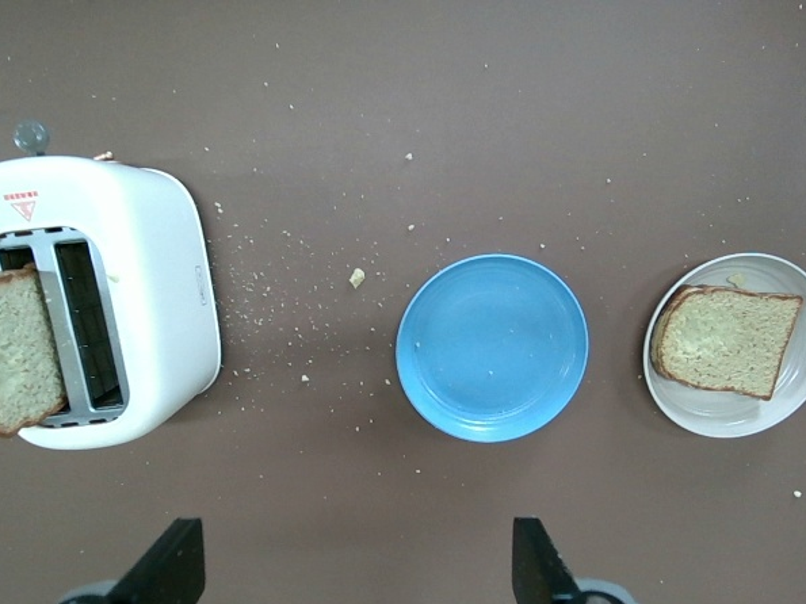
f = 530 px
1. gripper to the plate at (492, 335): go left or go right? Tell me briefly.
The plate at (492, 335) is positioned to the gripper's right.
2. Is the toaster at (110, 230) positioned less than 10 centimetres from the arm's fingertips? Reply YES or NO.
NO
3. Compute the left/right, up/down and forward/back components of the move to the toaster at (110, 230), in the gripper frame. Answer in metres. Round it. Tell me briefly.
You'd move 0.19 metres left, 0.12 metres up and 0.22 metres forward.
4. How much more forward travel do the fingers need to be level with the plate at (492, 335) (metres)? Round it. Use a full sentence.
Measured along the approach axis, the fingertips are short of the plate at (492, 335) by 0.39 metres.
